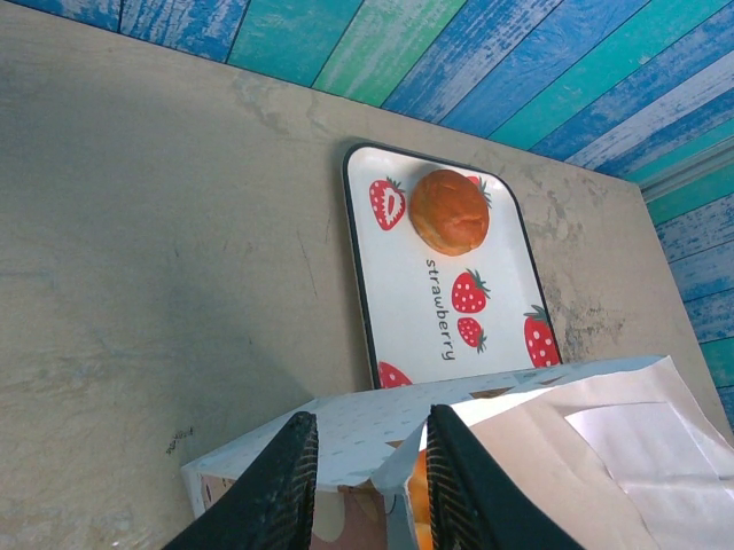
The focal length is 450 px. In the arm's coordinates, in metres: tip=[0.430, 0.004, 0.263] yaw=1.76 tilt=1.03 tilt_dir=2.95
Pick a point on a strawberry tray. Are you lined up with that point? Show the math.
Strawberry tray: at (447, 317)
Where the gripper would land if lowered straight down: (169, 470)
Gap right in the image ≈ 0.246 m
Gap up in the image ≈ 0.151 m
Image right, in the arm's axes = (cos(yaw), sin(yaw)) = (cos(1.76), sin(1.76)) = (-0.188, 0.982)
Image up, in the arm's axes = (-sin(yaw), cos(yaw)) = (-0.982, -0.188)
Move = gap right × image right + gap up × image up = 0.246 × (-0.188, 0.982) + 0.151 × (-0.982, -0.188) = (-0.195, 0.213) m
Goal = tip + move = (0.430, 0.004) + (-0.195, 0.213) = (0.235, 0.217) m
Distance to move = √((-0.195)² + 0.213²) = 0.289 m
Lined up (within 0.02 m)? 0.289 ≥ 0.02, so no
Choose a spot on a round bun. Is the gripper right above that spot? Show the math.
Round bun: at (447, 209)
Where the gripper would land if lowered straight down: (169, 470)
Gap right in the image ≈ 0.216 m
Gap up in the image ≈ 0.249 m
Image right, in the arm's axes = (cos(yaw), sin(yaw)) = (cos(1.76), sin(1.76)) = (-0.188, 0.982)
Image up, in the arm's axes = (-sin(yaw), cos(yaw)) = (-0.982, -0.188)
Move = gap right × image right + gap up × image up = 0.216 × (-0.188, 0.982) + 0.249 × (-0.982, -0.188) = (-0.285, 0.165) m
Goal = tip + move = (0.430, 0.004) + (-0.285, 0.165) = (0.145, 0.169) m
Distance to move = √((-0.285)² + 0.165²) = 0.329 m
Lined up (within 0.02 m)? 0.329 ≥ 0.02, so no
